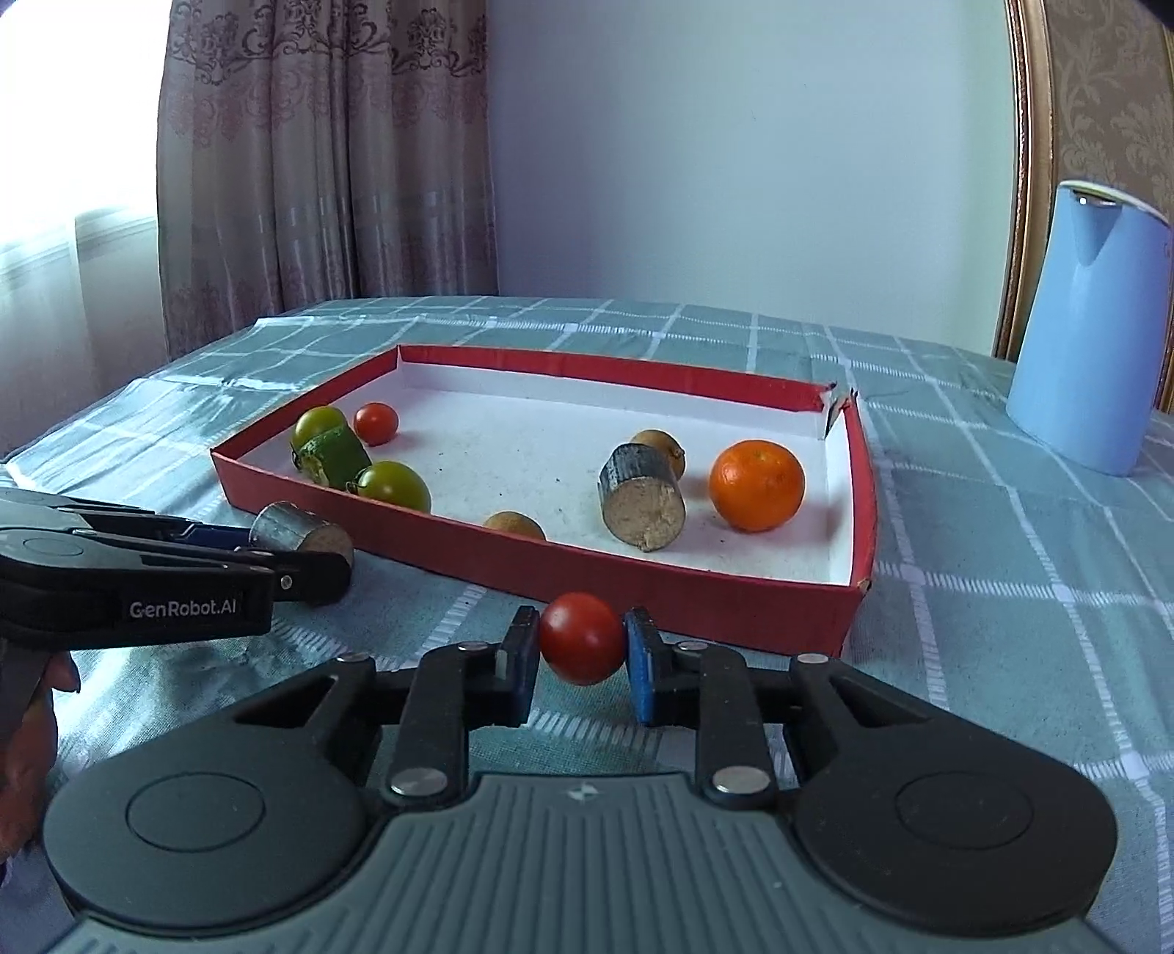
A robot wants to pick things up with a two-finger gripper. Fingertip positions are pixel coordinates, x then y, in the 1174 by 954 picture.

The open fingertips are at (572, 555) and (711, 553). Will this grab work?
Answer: No

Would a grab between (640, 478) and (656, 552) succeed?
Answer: Yes

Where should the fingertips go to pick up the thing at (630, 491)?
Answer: [[575, 508], [699, 515]]

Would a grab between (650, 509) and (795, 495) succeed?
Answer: No

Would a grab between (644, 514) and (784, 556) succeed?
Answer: No

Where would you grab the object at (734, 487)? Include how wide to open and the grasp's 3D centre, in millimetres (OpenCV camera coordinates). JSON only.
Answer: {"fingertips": [[695, 481], [821, 516]], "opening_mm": 64, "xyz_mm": [83, 4, 250]}

